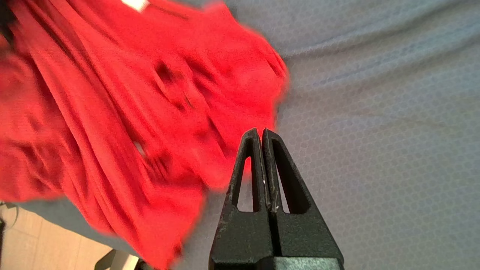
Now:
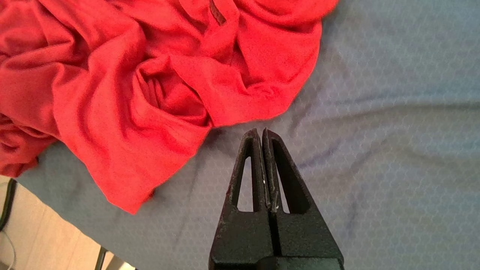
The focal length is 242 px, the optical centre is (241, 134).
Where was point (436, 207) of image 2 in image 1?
[316, 131]
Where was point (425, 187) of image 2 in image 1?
[306, 119]
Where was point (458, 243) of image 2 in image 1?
[336, 154]
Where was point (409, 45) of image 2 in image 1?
[271, 22]
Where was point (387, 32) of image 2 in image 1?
[255, 16]
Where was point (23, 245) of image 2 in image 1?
out of view
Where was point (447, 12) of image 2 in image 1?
out of view
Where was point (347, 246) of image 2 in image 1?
hidden
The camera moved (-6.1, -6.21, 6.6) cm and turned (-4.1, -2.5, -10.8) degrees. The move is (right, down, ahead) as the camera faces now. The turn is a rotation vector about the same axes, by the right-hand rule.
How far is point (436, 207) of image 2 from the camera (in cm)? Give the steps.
In image 1: (316, 131)
Lens distortion: small
With the camera's turn undone = (316, 131) rotated by (4.1, 2.5, 10.8) degrees = (329, 129)
Shift in x = 329 - 436 = -107 px
Pixels from centre = 329 - 241 = 88 px
Depth = (focal length * move right - pixels from centre * move ahead) / shift = (242 * (-6.1) - 88 * 6.6) / (-107) = (-1476.2 - 580.8) / (-107) = -2057 / (-107) = 19.2 cm
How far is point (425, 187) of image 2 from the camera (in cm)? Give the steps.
In image 1: (306, 119)
Lens distortion: small
With the camera's turn undone = (306, 119) rotated by (4.1, 2.5, 10.8) degrees = (321, 115)
Shift in x = 321 - 425 = -104 px
Pixels from centre = 321 - 241 = 80 px
Depth = (focal length * move right - pixels from centre * move ahead) / shift = (242 * (-6.1) - 80 * 6.6) / (-104) = (-1476.2 - 528) / (-104) = -2004.2 / (-104) = 19.3 cm
